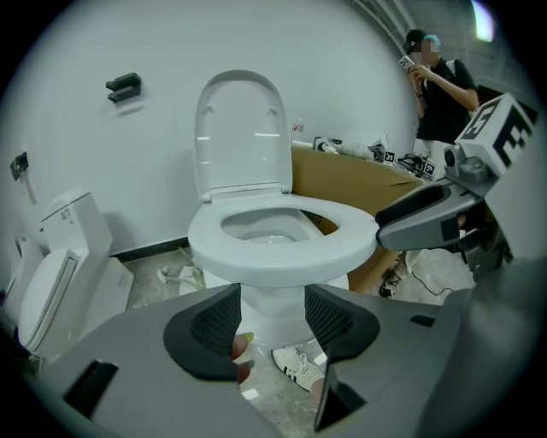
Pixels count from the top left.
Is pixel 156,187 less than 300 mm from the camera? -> no
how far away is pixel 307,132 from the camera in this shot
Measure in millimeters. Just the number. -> 799
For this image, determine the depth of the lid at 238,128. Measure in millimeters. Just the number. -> 433
